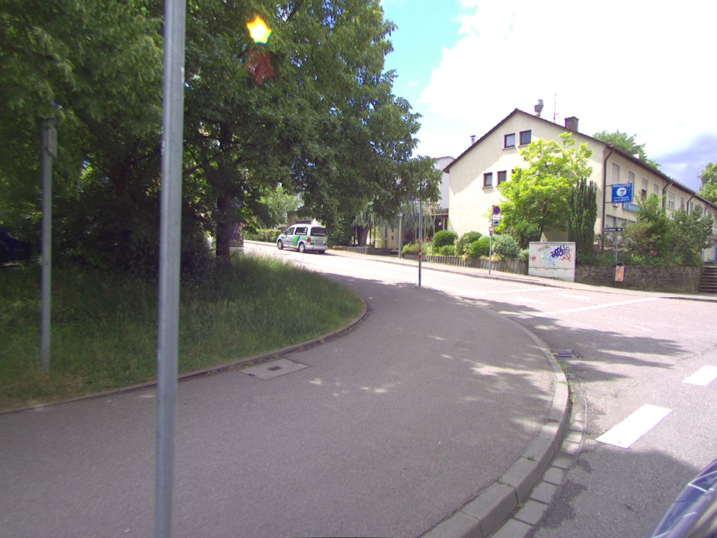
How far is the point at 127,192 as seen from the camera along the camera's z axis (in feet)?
30.4

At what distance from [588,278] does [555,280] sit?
2459mm

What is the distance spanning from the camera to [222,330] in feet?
21.0

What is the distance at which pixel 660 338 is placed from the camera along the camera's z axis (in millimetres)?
8875

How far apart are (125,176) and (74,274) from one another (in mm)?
2162

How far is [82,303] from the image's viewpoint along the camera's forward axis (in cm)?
702

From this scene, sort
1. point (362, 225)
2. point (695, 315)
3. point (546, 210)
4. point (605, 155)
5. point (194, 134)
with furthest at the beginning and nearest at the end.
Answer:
point (362, 225), point (546, 210), point (605, 155), point (695, 315), point (194, 134)

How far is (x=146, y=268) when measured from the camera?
8831 millimetres

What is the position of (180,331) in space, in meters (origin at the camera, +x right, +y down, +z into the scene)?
(-2.64, 0.89, 6.54)

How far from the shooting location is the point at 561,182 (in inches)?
873

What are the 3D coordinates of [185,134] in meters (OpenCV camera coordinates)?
(-0.71, -0.53, 1.79)

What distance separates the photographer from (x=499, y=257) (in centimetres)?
2287

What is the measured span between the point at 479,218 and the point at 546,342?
23381 mm

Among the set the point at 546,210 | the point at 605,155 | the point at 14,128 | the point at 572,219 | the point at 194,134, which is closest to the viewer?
the point at 194,134

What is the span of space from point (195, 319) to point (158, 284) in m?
2.78

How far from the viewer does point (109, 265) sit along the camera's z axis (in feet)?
28.5

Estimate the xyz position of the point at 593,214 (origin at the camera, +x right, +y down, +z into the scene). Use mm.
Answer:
(10947, -2436, 21113)

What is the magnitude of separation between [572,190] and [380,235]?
699 inches

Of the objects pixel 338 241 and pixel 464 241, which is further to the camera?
pixel 338 241

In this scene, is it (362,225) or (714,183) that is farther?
(714,183)

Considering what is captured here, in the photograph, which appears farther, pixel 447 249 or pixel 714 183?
pixel 714 183

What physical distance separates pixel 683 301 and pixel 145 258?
17.6 meters

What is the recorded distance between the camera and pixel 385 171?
10.5m
